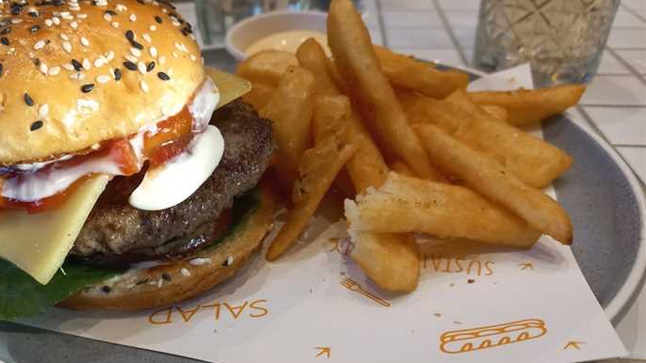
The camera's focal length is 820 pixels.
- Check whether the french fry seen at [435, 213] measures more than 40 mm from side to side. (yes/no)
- no
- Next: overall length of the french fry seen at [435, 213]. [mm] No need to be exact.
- approx. 67 mm
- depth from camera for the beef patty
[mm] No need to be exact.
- approx. 275 mm
